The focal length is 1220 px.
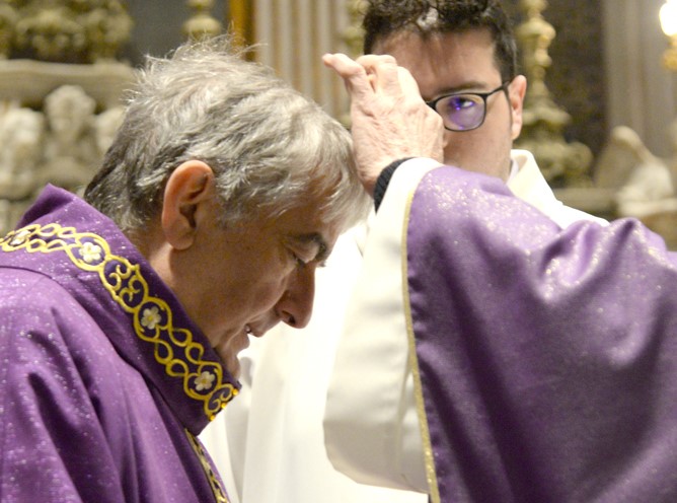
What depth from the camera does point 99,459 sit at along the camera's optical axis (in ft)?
5.16

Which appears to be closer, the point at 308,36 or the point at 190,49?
the point at 190,49

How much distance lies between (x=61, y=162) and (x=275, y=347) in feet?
9.14

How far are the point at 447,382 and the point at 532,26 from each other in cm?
434

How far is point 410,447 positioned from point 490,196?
411 millimetres

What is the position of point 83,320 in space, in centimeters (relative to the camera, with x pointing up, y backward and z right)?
(-10, -169, -35)

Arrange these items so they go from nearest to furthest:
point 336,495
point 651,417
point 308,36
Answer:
point 651,417, point 336,495, point 308,36

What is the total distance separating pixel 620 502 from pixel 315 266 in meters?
0.67

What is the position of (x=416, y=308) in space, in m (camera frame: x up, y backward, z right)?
(-0.09, -1.86, 0.12)

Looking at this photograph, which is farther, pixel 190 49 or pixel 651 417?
pixel 190 49

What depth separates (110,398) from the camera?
1.65 metres

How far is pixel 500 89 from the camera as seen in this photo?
2.96 meters

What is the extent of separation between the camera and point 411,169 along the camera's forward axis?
1.98 m

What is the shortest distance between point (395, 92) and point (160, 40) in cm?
403

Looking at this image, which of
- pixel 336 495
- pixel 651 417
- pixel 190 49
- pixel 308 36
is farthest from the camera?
pixel 308 36

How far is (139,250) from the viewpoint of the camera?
190 centimetres

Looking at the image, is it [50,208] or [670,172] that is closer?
[50,208]

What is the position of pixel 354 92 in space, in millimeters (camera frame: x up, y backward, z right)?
(278, -2143, 28)

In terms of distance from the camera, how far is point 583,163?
6.10m

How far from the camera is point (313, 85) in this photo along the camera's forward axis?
5660mm

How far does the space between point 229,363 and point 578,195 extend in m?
4.20

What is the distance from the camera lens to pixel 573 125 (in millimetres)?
6598

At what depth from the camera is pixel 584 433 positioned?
172 centimetres
